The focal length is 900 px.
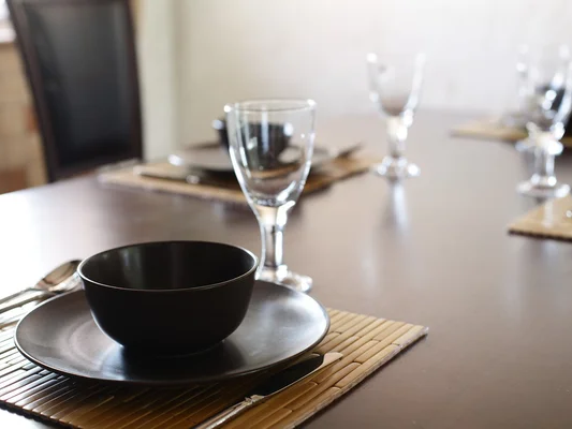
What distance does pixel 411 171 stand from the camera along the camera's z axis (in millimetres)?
1417

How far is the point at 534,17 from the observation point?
288 cm

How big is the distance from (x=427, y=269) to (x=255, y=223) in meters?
0.27

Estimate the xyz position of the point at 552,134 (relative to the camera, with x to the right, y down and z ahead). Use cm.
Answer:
(39, -12, 133)

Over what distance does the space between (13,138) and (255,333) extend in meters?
2.57

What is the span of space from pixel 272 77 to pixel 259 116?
269 centimetres

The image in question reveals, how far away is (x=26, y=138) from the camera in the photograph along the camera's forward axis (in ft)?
10.2

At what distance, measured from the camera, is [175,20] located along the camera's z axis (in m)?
3.69

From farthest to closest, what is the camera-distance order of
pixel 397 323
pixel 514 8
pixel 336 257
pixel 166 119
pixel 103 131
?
pixel 166 119, pixel 514 8, pixel 103 131, pixel 336 257, pixel 397 323

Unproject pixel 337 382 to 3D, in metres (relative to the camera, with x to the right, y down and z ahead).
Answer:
(0.04, 0.12, 0.63)

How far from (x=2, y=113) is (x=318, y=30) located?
46.0 inches

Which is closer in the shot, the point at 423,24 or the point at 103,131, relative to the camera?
the point at 103,131

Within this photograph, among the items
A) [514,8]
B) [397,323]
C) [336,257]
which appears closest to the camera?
[397,323]

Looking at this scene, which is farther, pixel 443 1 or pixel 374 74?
pixel 443 1

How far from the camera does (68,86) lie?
6.20 ft

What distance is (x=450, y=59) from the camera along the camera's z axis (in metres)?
3.08

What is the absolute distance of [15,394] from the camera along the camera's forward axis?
60cm

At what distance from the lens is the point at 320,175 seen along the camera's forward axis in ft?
4.51

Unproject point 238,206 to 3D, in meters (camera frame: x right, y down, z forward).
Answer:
(-0.06, -0.01, 1.20)

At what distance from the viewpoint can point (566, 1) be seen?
2818mm

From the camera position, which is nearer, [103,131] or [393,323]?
[393,323]

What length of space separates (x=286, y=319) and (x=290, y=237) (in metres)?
0.36

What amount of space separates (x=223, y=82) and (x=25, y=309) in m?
2.92
